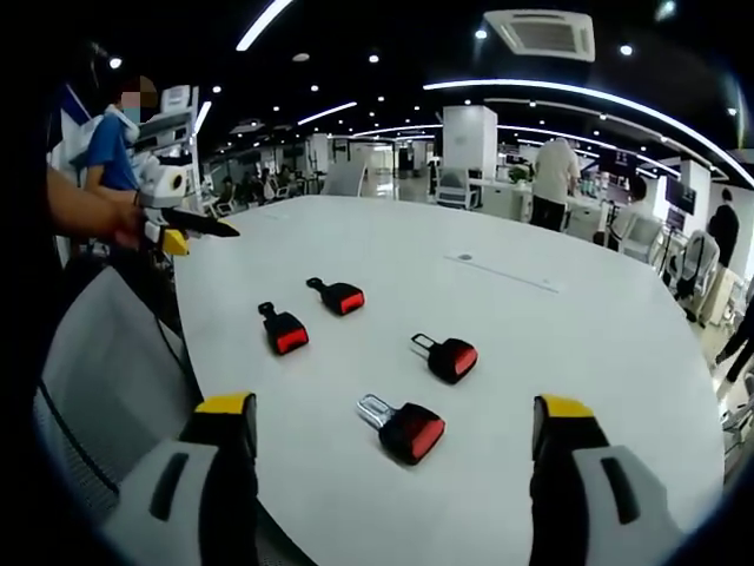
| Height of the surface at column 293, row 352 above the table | 0.0 centimetres. |
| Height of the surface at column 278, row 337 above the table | 2.8 centimetres. |
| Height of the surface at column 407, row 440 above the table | 2.7 centimetres. |
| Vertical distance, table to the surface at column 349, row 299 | 2.6 centimetres. |
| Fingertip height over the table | 11.4 centimetres. |
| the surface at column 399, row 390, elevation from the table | 0.0 centimetres. |
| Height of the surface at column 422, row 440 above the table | 2.6 centimetres. |
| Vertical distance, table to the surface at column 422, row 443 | 2.4 centimetres. |
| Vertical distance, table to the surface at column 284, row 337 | 2.6 centimetres. |
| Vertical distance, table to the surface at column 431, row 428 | 2.7 centimetres. |
